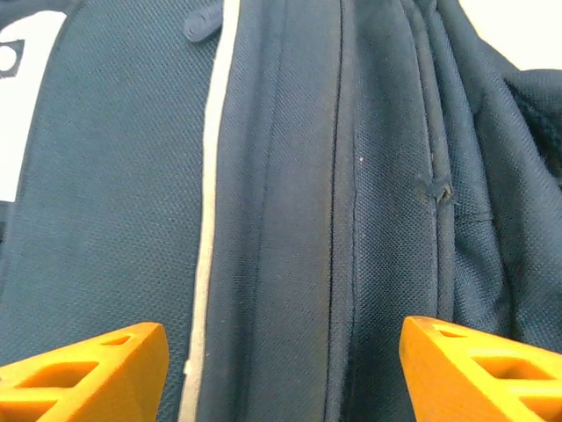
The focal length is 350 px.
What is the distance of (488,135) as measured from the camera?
0.113m

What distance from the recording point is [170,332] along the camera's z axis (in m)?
0.116

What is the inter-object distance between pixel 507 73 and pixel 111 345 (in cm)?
14.8

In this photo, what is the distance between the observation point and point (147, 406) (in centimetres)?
8.2

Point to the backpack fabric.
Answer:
[290,176]

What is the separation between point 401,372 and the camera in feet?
0.344

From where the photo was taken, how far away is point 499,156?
0.110m

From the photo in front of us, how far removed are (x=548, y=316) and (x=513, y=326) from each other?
0.011 metres

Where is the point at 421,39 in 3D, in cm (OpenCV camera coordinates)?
(5.2, -6.3, 12.5)

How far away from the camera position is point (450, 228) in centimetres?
10.6

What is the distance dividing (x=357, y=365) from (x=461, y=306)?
0.038 m

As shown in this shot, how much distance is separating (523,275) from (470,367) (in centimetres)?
5.3

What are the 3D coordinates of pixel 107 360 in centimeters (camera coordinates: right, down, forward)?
(-3.5, 3.1, 7.1)

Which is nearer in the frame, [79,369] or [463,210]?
[79,369]

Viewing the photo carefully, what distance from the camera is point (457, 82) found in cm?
11.8

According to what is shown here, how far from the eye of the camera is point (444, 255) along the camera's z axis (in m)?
0.104

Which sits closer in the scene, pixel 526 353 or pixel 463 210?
pixel 526 353
